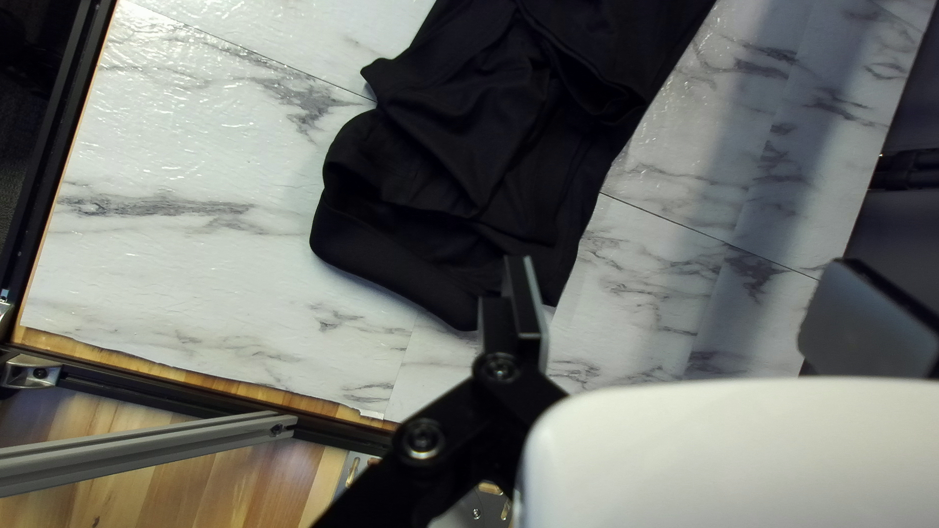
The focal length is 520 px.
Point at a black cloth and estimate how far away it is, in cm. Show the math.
Position in the image: (464, 167)
Opposite edges: (380, 58), (604, 175)
Size in pixels = √((604 − 380)² + (175 − 58)²) = 253 px
True size ≈ 23.4 cm
Depth = focal length × true size ÷ size in pixels = 520 × 23.4 ÷ 253 = 48.1 cm
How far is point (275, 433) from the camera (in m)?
0.44
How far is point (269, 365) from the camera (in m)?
0.46
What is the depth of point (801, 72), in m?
0.57
